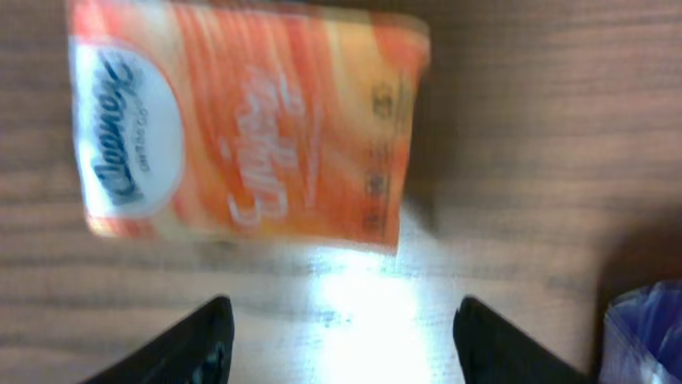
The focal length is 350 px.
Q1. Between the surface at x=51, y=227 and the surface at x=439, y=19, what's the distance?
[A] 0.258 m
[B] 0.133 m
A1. B

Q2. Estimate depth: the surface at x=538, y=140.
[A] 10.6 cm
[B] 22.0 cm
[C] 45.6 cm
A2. A

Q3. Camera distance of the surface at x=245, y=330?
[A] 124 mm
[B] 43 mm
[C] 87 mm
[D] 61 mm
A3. A

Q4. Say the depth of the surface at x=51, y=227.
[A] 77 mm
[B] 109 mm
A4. B

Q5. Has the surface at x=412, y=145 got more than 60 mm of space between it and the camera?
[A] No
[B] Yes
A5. B

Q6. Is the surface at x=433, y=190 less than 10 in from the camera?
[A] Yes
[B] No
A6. A

